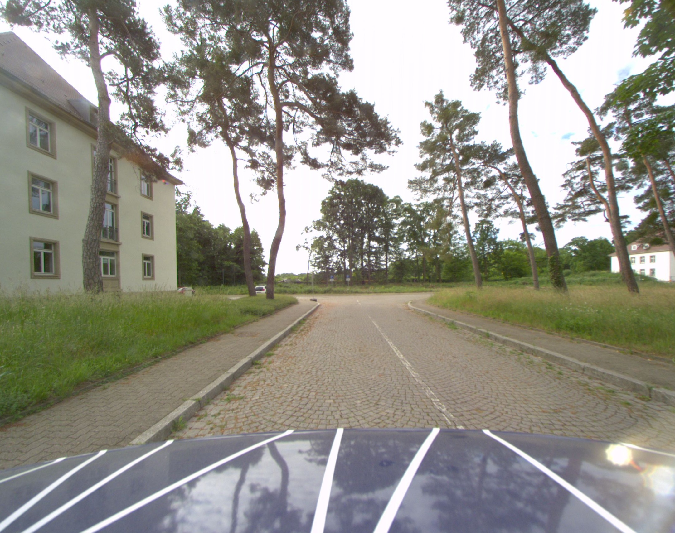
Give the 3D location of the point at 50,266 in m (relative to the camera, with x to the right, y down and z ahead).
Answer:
(-18.76, 0.02, 18.86)

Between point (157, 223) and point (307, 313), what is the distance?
1940cm

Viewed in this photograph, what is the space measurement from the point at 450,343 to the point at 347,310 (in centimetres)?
941

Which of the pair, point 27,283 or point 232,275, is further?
point 232,275

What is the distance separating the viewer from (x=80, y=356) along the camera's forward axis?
4.74 meters

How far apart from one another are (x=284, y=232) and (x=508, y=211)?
24420 millimetres

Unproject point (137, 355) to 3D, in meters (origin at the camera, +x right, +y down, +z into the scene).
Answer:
(-3.79, 1.69, 5.33)

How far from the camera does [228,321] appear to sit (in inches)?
390

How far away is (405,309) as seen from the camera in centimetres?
1838

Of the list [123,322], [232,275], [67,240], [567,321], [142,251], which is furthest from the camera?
[232,275]

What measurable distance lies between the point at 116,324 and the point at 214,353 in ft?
8.03

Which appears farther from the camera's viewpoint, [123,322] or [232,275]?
[232,275]

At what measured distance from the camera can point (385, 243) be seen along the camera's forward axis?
262 ft

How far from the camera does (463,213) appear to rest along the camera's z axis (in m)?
28.6

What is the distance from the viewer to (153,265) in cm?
2529

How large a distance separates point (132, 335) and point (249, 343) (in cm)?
266

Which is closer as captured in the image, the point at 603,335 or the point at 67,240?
the point at 603,335

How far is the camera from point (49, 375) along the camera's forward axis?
3.84m

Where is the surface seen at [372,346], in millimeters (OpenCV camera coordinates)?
(952, 2164, 7553)

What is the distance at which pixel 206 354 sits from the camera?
6.42 m

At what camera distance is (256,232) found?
2854 inches

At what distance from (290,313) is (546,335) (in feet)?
37.7

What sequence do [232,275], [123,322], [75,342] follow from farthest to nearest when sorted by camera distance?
1. [232,275]
2. [123,322]
3. [75,342]
